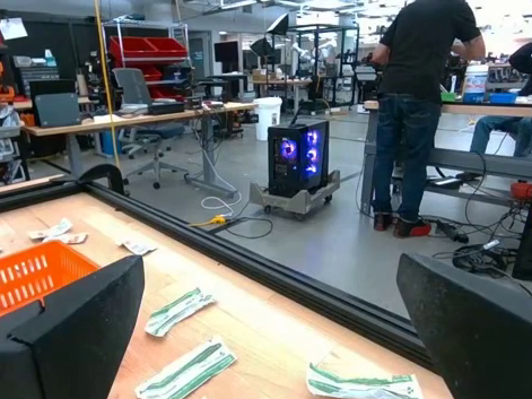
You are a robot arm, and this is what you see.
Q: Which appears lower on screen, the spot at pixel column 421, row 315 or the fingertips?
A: The spot at pixel column 421, row 315.
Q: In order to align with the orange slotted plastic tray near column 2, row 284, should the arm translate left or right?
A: Left.
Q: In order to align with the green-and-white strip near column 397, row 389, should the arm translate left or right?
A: Right.
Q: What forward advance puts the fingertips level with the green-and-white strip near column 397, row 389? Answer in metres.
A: 0.104 metres.
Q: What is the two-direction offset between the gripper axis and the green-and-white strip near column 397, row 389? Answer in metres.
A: Right by 0.108 metres, down by 0.162 metres.
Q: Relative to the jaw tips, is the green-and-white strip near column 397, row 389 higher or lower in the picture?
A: Lower.
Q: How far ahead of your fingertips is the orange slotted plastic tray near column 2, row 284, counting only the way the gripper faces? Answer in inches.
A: 8.9 inches.
